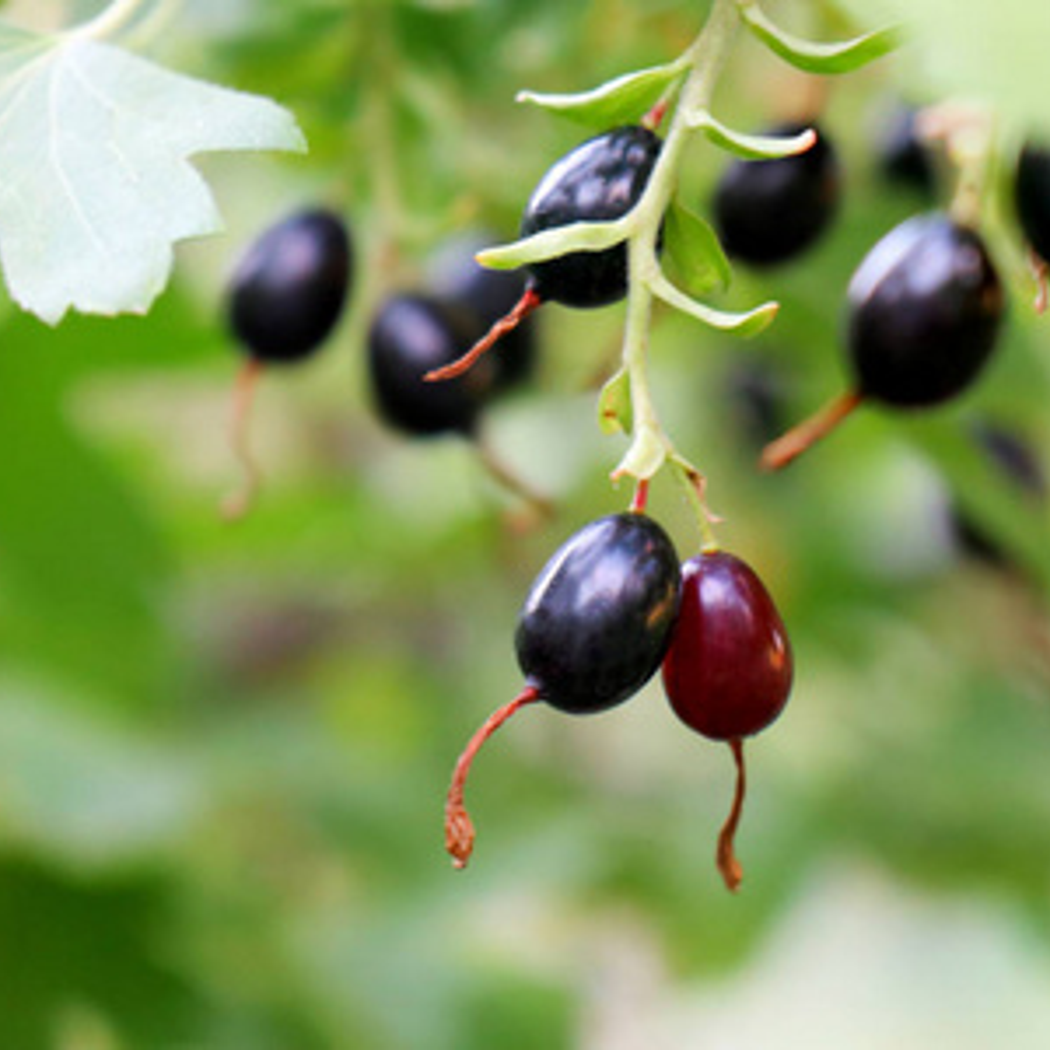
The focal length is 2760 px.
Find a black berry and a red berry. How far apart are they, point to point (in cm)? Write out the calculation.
Black berry: pixel (586, 635), depth ≈ 13.9 cm
Red berry: pixel (726, 670), depth ≈ 14.2 cm
Gap in the image plane ≈ 0.7 cm
Depth gap = 14.2 − 13.9 = 0.3 cm
Distance = √(gap in the image plane² + depth gap²) = √(0.7² + 0.3²) = 0.8 cm
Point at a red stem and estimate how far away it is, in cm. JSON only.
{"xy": [460, 778], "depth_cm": 13.9}
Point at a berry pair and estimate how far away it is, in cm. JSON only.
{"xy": [642, 635], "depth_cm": 14.0}
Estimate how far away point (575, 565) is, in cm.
14.1
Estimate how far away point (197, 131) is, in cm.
15.9
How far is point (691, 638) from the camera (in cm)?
14.3
